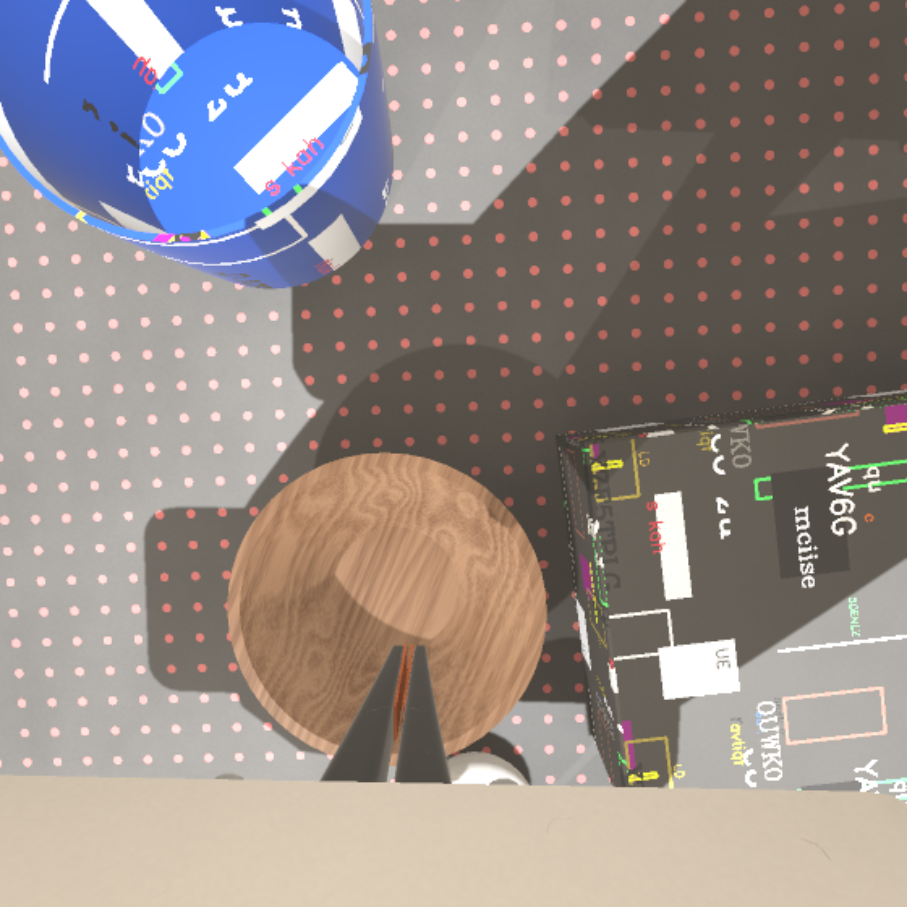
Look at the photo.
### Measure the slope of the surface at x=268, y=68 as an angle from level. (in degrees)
0

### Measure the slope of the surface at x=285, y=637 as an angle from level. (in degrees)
46

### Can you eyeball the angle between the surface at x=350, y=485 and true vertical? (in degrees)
43

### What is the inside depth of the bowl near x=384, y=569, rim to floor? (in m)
0.023

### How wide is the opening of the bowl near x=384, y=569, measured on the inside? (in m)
0.086

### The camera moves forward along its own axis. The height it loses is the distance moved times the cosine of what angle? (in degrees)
4

